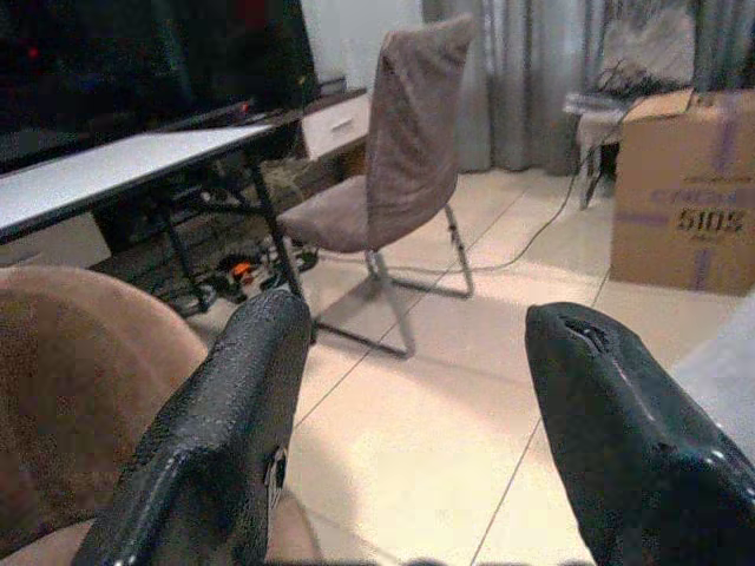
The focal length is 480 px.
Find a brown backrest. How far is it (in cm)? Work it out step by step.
Location: (413, 165)
Edge pixels: (403, 235), (427, 26)
Size in the image = sqrt((427 - 403)**2 + (235 - 26)**2) = 210 px
True size ~ 48.6 cm
Depth = focal length * true size / size in the image = 480 * 48.6 / 210 = 111.1 cm
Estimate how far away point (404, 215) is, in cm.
123.2
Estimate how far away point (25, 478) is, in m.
0.609
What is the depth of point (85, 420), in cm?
56.6
